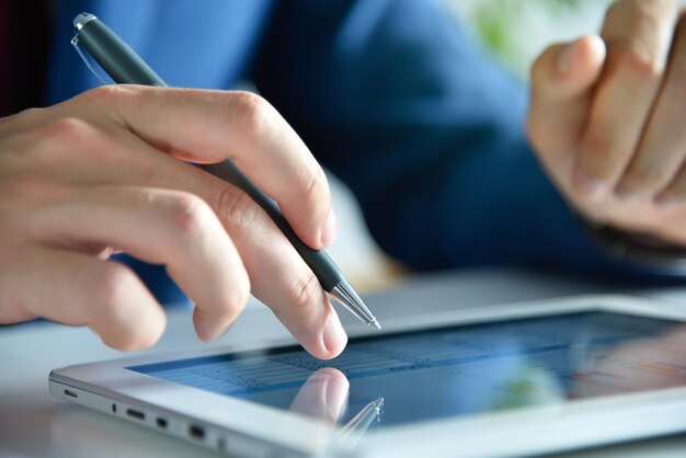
Can you estimate how long the pen near (227, 169) is in centimeters?
13.5
distance camera the pen near (227, 169)
(Unit: centimeters)
41.1
how wide would u say the pen near (227, 169) is
(Unit: centimeters)
0.9
